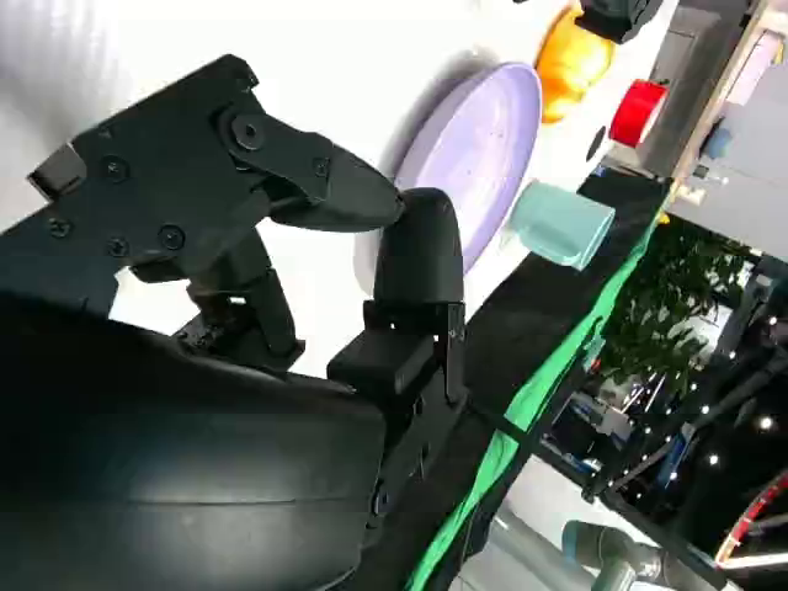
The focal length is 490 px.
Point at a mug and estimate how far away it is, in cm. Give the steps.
Position in the image: (560, 222)
Endpoints: (544, 257), (572, 192)
Apparent size = √((572 − 544)² + (257 − 192)²) = 71 px
Actual size ≈ 8.2 cm
Depth = focal length × actual size / apparent size = 490 × 8.2 / 71 = 56.6 cm
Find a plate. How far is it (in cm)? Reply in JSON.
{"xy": [474, 140], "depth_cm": 36.3}
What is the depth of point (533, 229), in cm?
53.7
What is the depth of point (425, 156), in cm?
28.1
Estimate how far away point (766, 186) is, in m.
2.180
